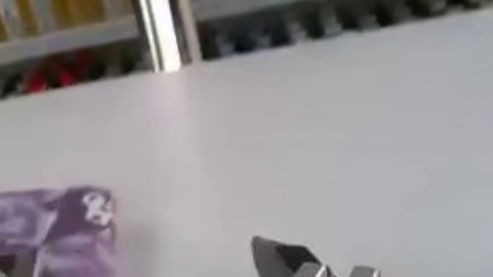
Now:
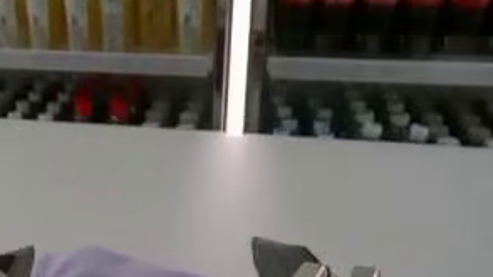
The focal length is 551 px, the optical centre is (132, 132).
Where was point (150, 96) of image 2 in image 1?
[102, 64]
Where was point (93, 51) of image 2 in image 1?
[31, 36]
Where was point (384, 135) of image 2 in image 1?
hidden
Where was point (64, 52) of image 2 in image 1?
[7, 44]
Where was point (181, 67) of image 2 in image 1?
[114, 32]
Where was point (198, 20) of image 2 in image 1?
out of view
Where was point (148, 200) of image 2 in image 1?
[24, 153]
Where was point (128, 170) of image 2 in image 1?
[14, 132]
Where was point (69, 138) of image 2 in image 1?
out of view
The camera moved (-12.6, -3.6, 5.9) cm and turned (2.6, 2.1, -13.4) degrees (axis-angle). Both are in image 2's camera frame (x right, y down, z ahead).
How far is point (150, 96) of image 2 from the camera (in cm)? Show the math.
In image 1: (102, 64)
Lens distortion: small
Without the rotation = (102, 64) rotated by (-2.6, -2.1, 13.4) degrees = (96, 81)
Parallax in x = 96 - 150 = -54 px
Pixels from centre = 96 - 132 = -36 px
Depth = (focal length * move right - pixels from centre * move ahead) / parallax = (551 * (-12.6) - (-36) * 5.9) / (-54) = (-6942.6 - (-212.4)) / (-54) = -6730.2 / (-54) = 124.6 cm
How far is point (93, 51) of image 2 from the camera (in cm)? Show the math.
In image 1: (31, 36)
Lens distortion: small
Without the rotation = (31, 36) rotated by (-2.6, -2.1, 13.4) degrees = (33, 38)
Parallax in x = 33 - 93 = -60 px
Pixels from centre = 33 - 132 = -99 px
Depth = (focal length * move right - pixels from centre * move ahead) / parallax = (551 * (-12.6) - (-99) * 5.9) / (-60) = (-6942.6 - (-584.1)) / (-60) = -6358.5 / (-60) = 106.0 cm
